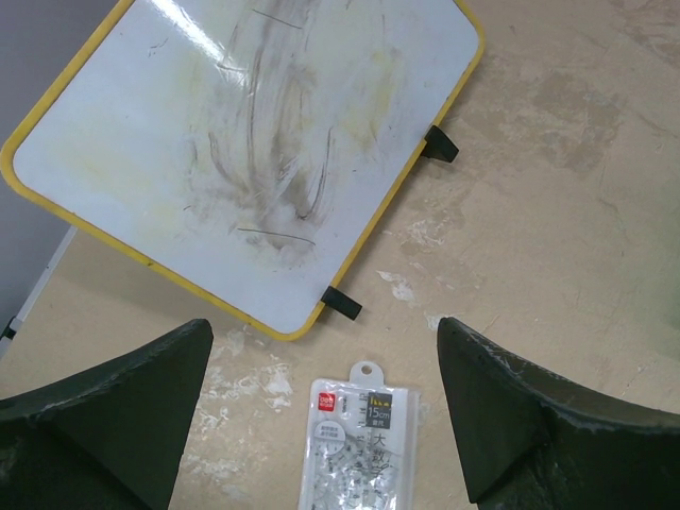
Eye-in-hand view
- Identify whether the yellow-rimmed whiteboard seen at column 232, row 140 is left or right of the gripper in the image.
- From what I can see, left.
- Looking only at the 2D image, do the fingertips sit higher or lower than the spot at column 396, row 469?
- In the 2D image, the fingertips appear higher than the spot at column 396, row 469.
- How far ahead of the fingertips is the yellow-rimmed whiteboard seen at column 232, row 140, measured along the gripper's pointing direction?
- 155 millimeters or so.
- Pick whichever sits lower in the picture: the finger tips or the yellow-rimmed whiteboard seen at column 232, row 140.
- In the picture, the finger tips appear lower than the yellow-rimmed whiteboard seen at column 232, row 140.
